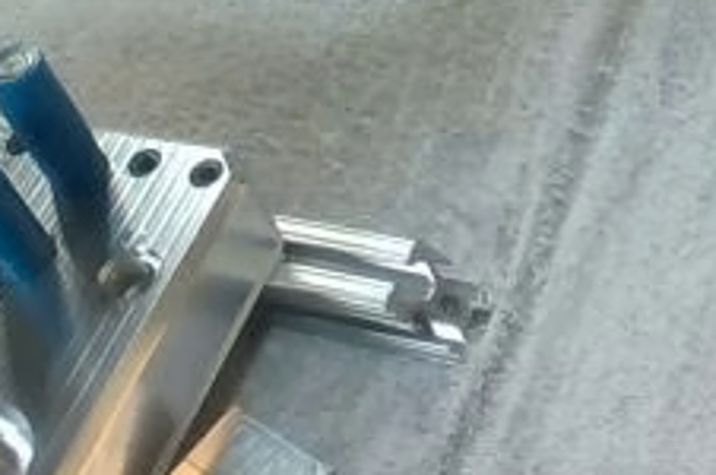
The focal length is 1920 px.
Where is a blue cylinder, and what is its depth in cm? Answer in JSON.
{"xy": [20, 77], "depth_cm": 52.8}
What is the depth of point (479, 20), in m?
0.640
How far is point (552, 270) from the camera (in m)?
0.559
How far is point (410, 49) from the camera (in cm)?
64.1
